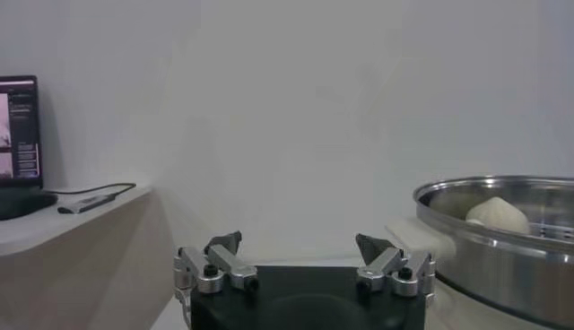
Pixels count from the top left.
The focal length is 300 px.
Tell me whether the point at (231, 220) is closer to the camera than the baozi @ (496, 214). (Y/N) Answer: N
How far does the camera sit from the point at (372, 172), in millimetres? Answer: That's 670 millimetres.
What is the distance between the camera and the point at (143, 270), in millimetres? Answer: Approximately 714 millimetres.
Check whether the distance from the camera to the point at (378, 132) exceeds 400 millimetres. (Y/N) Answer: Y
What is the Euclidean distance between the baozi @ (496, 214) and the point at (209, 227), in millimetres? Answer: It comes to 561 millimetres.
Range to the point at (323, 80), in millimetres? Answer: I'd estimate 648 millimetres.
